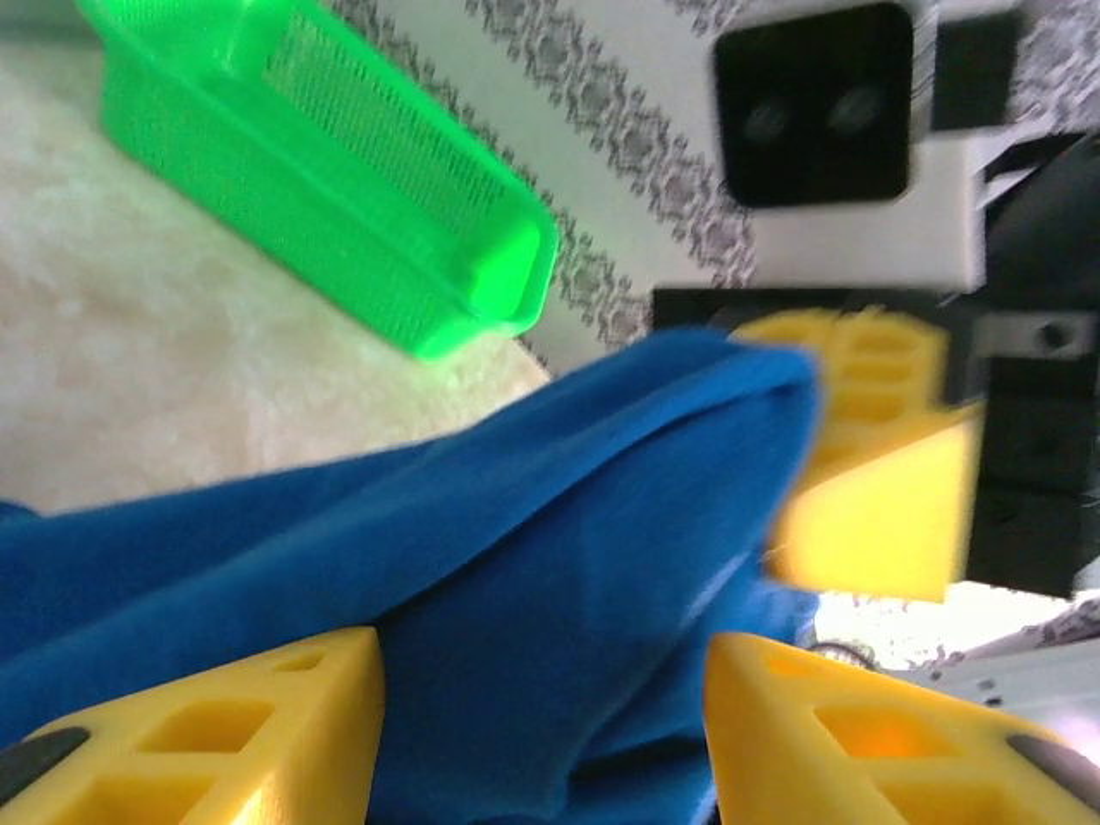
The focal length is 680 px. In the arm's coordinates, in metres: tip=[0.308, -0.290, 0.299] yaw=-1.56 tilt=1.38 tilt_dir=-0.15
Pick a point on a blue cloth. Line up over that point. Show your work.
Blue cloth: pixel (547, 559)
Spot straight below the gripper: (544, 664)
Error right in the image ≈ -0.008 m
Error up in the image ≈ 0.008 m
Image right, in the arm's axes = (cos(yaw), sin(yaw)) = (cos(-1.56), sin(-1.56)) = (0.011, -1.000)
Image up, in the arm's axes = (-sin(yaw), cos(yaw)) = (1.000, 0.011)
Move = error right × image right + error up × image up = -0.008 × (0.011, -1.000) + 0.008 × (1.000, 0.011) = (0.008, 0.008) m
New position = tip + move = (0.308, -0.290) + (0.008, 0.008) = (0.316, -0.282) m
Length of the move = √(0.008² + 0.008²) = 0.011 m
Lined up before moving (within 0.02 m)? 0.011 < 0.02, so yes
